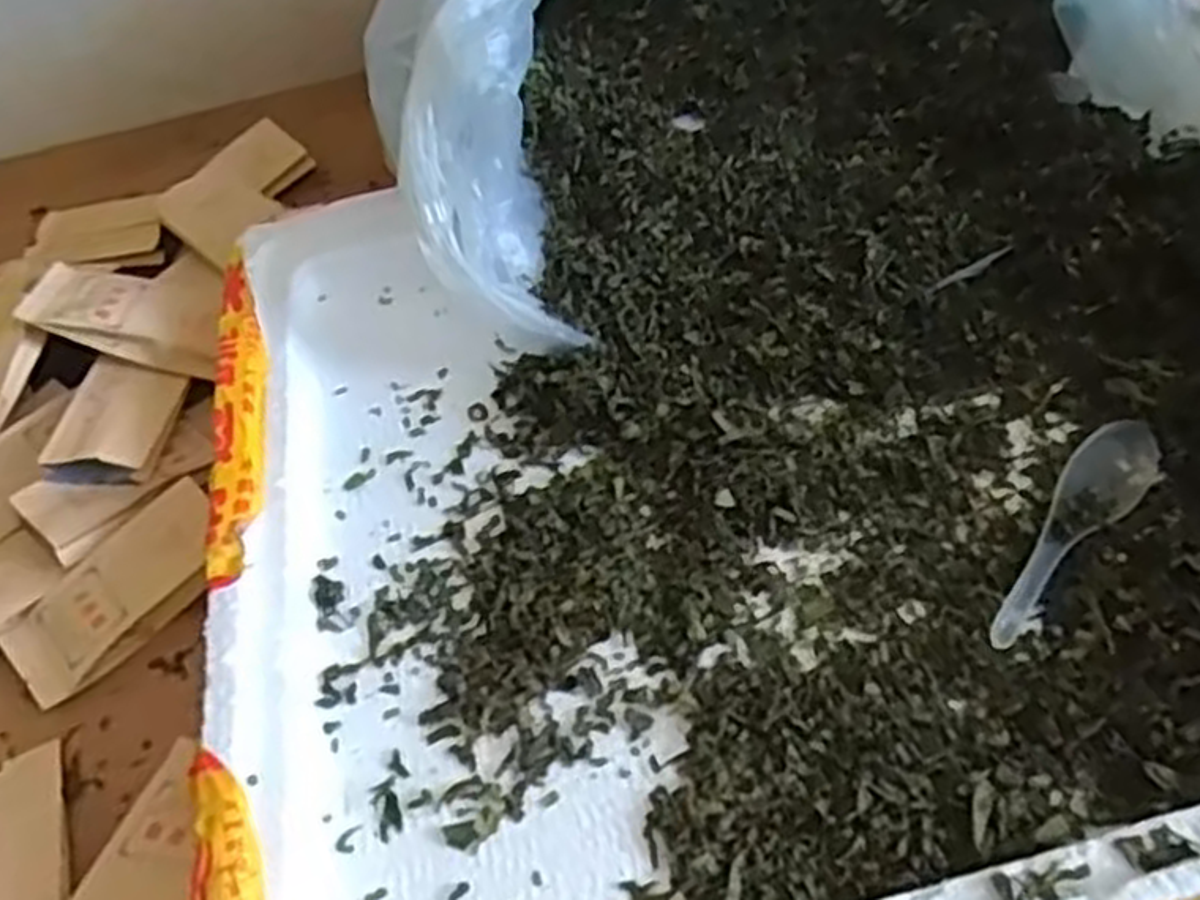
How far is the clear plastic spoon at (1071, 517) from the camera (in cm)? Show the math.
Opposite edges: (1156, 439), (989, 634)
Real span parallel to the image plane ≈ 10.9 cm
Span in the image = √((1156 - 989)² + (634 - 439)²) = 257 px
Focal length ≈ 1100 px
Distance from the camera = focal length · real span / span in the image = 1100 · 10.9 / 257 = 46.7 cm
